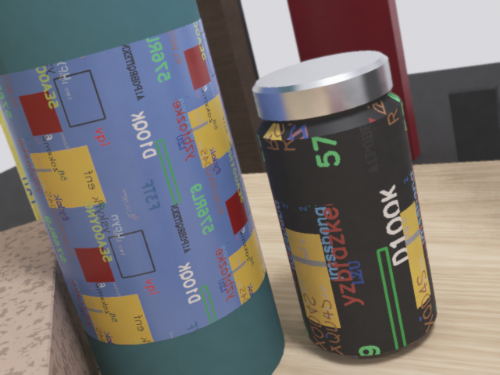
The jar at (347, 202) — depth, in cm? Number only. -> 24.9
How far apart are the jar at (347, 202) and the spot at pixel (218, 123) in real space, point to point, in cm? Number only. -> 6.1
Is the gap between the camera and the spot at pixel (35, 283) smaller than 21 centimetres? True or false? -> false
